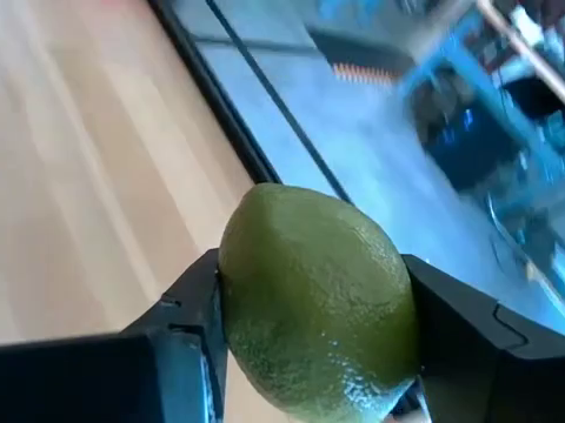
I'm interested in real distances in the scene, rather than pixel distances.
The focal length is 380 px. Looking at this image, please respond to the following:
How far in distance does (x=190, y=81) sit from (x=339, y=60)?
2.656m

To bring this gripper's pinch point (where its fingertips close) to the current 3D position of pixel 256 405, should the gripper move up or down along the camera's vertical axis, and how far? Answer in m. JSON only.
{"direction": "down", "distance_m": 0.132}

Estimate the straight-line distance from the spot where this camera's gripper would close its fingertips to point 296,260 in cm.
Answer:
3.0

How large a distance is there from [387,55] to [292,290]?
3.797 m

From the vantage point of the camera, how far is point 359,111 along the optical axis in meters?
2.578

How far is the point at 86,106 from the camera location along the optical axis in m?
0.364

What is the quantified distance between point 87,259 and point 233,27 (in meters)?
2.350

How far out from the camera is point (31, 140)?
317 mm

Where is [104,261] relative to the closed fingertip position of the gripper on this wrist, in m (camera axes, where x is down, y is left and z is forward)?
(0.020, 0.149, 0.186)

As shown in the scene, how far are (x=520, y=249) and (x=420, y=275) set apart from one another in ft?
9.558

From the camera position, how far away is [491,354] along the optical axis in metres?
0.062

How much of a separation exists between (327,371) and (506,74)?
119.51 inches

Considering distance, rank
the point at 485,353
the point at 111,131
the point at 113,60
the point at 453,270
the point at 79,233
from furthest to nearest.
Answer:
the point at 453,270, the point at 113,60, the point at 111,131, the point at 79,233, the point at 485,353

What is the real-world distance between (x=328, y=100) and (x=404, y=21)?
217.9 centimetres

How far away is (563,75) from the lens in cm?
235.2

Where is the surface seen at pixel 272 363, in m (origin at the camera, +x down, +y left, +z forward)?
(0.032, 0.002, 0.081)

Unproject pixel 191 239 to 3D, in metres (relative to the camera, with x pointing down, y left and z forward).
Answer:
(0.025, 0.082, 0.344)

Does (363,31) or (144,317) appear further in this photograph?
(363,31)

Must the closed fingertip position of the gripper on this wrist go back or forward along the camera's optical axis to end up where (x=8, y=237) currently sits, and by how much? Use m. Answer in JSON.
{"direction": "forward", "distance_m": 0.160}

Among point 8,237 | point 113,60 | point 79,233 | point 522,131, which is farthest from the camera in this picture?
point 522,131

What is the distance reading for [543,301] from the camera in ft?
7.733

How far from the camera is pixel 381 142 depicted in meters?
2.474

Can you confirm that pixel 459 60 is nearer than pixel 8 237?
No

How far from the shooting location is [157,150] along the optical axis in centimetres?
37.9

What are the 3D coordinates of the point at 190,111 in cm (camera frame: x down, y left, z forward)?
(-11.4, 10.4, 43.4)

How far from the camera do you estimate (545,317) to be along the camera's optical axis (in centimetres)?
226.6

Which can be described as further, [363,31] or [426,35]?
[426,35]
